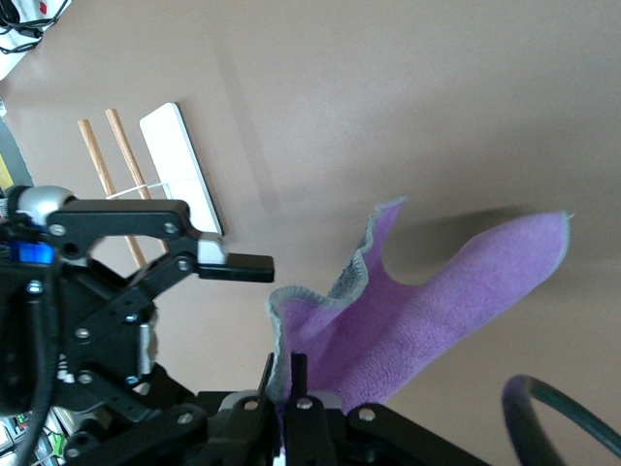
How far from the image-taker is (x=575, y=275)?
370mm

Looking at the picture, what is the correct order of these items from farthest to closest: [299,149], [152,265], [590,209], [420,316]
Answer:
1. [299,149]
2. [590,209]
3. [152,265]
4. [420,316]

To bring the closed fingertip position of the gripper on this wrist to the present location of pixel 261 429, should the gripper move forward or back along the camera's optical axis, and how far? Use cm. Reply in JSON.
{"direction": "back", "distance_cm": 5.9}

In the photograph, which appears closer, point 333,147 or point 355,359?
point 355,359

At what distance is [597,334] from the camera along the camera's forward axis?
377mm

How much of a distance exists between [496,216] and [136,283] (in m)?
0.35

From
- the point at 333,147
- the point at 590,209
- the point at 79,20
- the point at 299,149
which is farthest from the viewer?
the point at 79,20

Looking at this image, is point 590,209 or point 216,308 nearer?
point 590,209

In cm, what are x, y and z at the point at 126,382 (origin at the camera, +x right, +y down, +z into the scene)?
(-13.4, 10.6, 26.8)

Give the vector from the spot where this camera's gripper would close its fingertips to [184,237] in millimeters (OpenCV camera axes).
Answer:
(-76, -58, 90)

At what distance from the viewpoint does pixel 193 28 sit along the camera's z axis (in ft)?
1.82

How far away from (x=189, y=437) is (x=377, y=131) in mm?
398

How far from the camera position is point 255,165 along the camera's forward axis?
0.57 meters

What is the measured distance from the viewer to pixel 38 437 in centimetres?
23.9

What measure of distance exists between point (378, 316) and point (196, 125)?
0.52 metres

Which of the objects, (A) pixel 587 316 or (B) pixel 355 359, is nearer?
(B) pixel 355 359

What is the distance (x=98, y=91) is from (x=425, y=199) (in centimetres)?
68.6

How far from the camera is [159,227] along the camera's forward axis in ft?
0.81

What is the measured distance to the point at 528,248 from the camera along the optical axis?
0.28 metres

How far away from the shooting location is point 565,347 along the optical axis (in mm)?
396

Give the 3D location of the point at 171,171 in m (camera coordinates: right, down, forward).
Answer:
(-0.257, -0.115, 0.680)

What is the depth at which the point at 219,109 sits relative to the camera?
575 mm

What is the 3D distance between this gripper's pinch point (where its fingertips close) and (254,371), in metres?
0.62

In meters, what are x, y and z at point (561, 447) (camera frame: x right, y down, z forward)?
(0.279, 0.238, 0.418)

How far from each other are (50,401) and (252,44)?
1.502 feet

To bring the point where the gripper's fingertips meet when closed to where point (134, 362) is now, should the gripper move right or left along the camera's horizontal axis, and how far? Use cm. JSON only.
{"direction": "left", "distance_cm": 11.6}

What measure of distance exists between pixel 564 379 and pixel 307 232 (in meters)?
0.36
